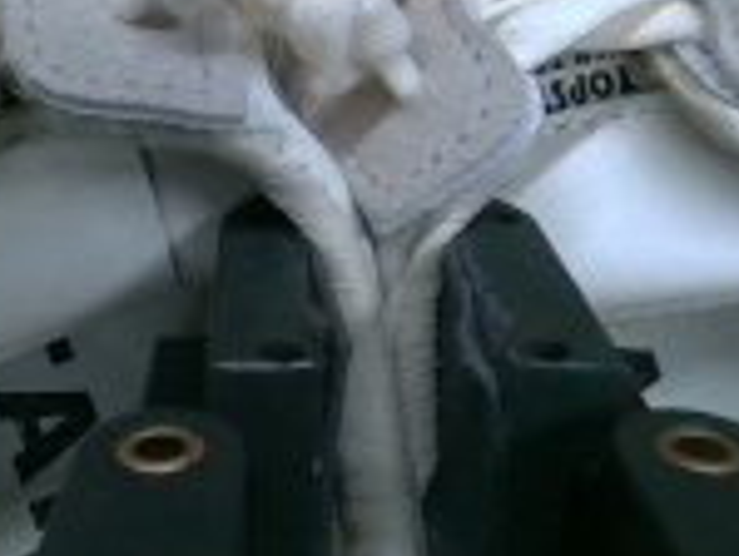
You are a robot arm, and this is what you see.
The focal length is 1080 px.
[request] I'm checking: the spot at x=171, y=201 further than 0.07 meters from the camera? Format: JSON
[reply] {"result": true}
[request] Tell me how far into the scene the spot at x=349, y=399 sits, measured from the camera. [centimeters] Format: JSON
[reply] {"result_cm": 9.2}
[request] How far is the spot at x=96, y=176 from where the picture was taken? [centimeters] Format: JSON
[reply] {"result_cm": 9.2}
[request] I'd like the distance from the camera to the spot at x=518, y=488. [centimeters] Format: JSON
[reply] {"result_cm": 8.0}
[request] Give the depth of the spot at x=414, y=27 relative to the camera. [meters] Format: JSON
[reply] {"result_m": 0.099}
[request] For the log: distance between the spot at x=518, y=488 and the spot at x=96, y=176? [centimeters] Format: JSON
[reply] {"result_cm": 4.4}
